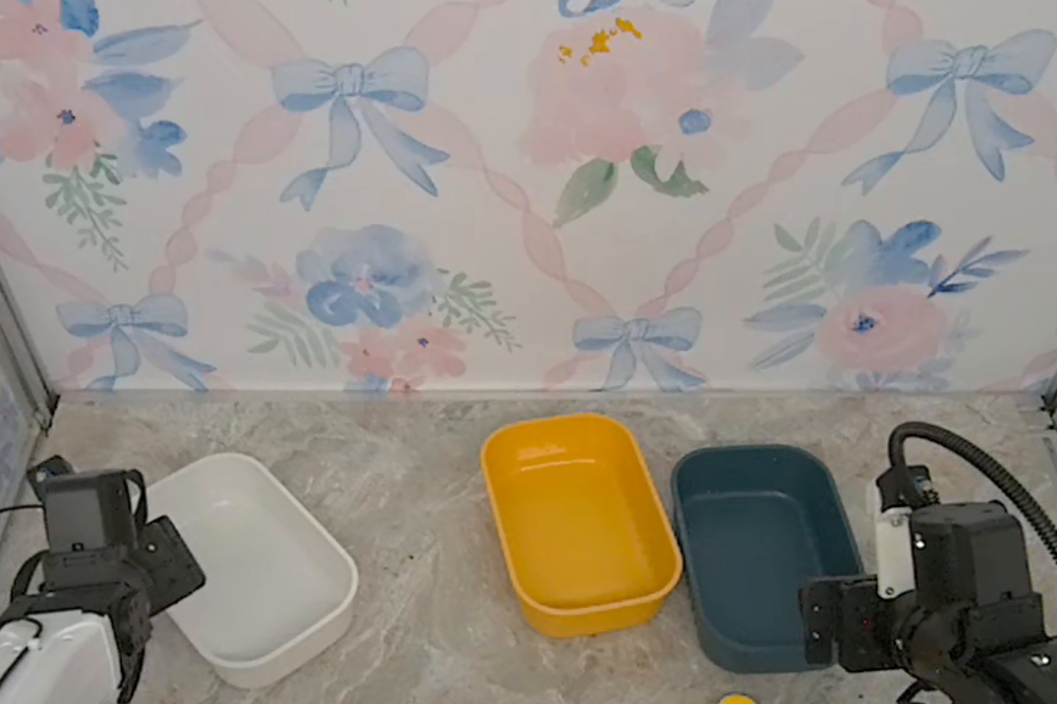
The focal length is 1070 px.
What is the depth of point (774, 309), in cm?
118.1
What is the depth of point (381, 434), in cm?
120.5
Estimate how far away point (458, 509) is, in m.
1.134
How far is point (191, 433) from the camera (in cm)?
120.4
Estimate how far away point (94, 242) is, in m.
1.108
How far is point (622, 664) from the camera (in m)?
1.017
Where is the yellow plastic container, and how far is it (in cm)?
(580, 525), 116.4 cm
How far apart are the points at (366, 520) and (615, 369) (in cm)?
34.7
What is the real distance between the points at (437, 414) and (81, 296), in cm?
40.5
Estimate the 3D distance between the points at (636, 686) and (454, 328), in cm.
45.1
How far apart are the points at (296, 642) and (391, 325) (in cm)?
40.6
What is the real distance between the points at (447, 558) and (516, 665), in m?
0.145
